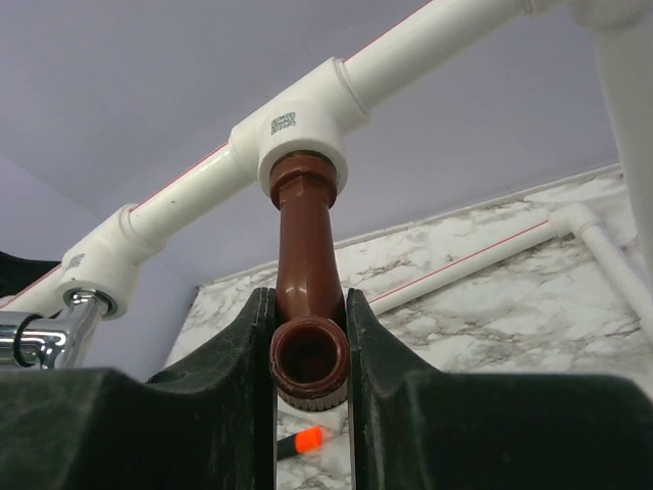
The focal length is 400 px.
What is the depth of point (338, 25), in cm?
46.3
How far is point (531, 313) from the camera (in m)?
0.465
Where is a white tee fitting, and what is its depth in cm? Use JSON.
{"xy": [103, 264], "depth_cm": 21.6}
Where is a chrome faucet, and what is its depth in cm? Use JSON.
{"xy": [55, 344], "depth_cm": 19.3}
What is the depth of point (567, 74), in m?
0.456
